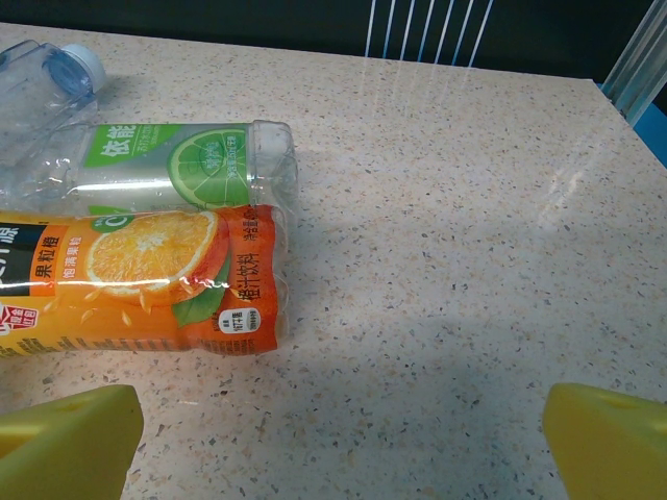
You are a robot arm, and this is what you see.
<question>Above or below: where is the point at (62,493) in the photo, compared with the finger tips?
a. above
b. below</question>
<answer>b</answer>
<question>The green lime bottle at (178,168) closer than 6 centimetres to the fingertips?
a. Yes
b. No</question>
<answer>b</answer>
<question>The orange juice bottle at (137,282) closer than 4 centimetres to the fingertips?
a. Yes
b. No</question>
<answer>b</answer>
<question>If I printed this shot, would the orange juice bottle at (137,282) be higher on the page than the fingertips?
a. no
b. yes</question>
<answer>b</answer>
